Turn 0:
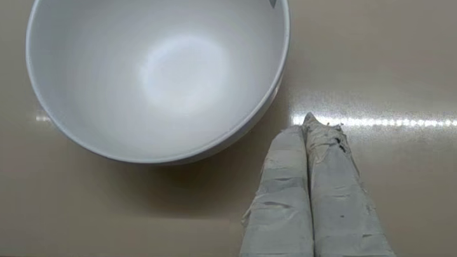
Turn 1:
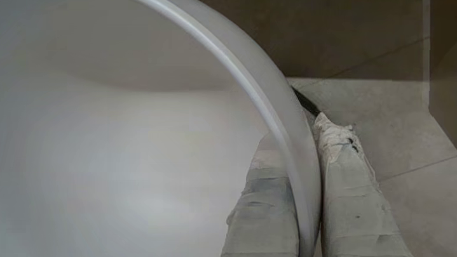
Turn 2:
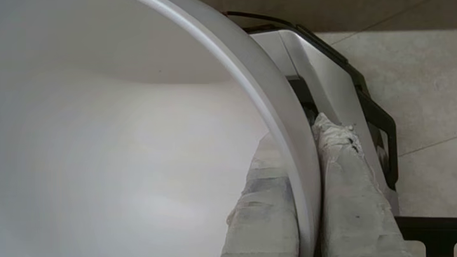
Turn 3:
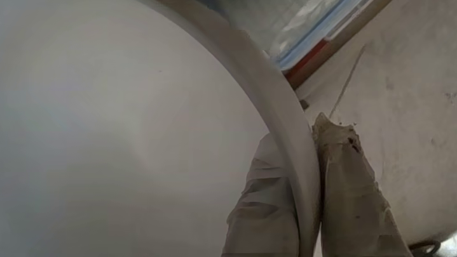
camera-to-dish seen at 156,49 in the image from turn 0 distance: 23.5 cm
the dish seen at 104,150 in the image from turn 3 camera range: 15.5 cm
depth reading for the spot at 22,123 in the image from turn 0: 25.0 cm
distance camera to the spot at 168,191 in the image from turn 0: 22.8 cm
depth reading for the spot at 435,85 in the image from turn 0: 21.9 cm
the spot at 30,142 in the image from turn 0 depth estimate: 24.6 cm
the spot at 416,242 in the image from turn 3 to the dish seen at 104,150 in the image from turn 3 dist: 68.0 cm
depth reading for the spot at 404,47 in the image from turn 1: 105.6 cm
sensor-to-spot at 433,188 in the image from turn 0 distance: 20.6 cm
